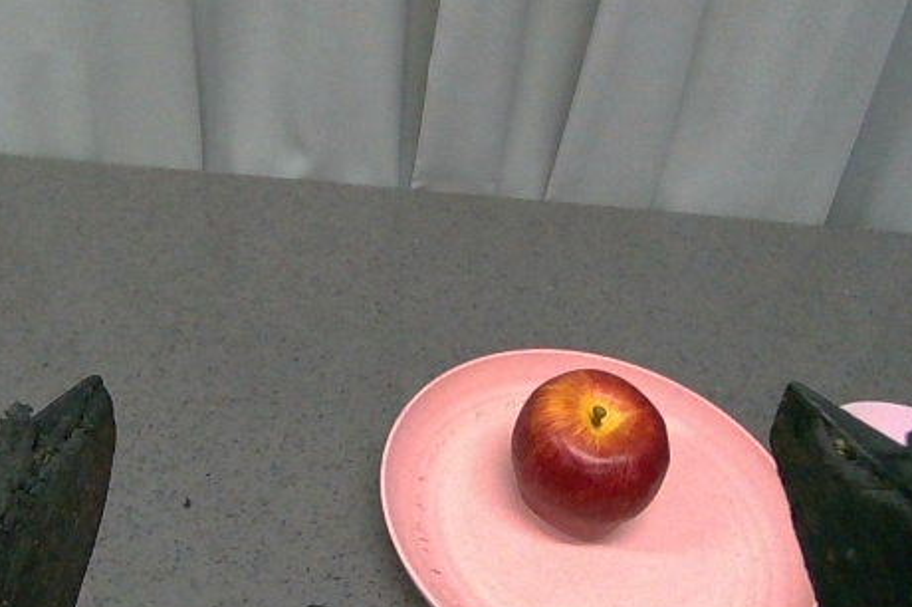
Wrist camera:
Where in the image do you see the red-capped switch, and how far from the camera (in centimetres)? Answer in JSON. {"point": null, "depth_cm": null}
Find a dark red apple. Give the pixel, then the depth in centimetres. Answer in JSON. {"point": [589, 447], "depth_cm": 39.1}
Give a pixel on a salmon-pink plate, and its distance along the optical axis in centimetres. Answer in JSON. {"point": [496, 566], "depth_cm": 40.5}
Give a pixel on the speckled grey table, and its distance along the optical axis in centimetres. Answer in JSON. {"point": [185, 290], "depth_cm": 59.8}
